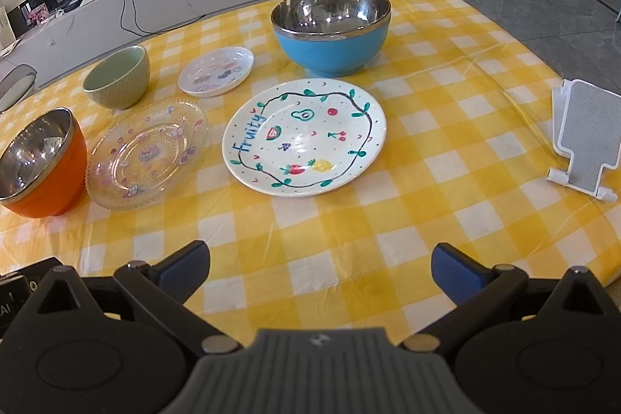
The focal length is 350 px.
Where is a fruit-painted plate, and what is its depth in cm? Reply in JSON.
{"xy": [305, 137], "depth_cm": 30.9}
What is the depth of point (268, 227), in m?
0.258
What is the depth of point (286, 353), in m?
0.053
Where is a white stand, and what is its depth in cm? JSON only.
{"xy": [590, 138], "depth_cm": 22.9}
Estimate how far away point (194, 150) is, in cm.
31.3
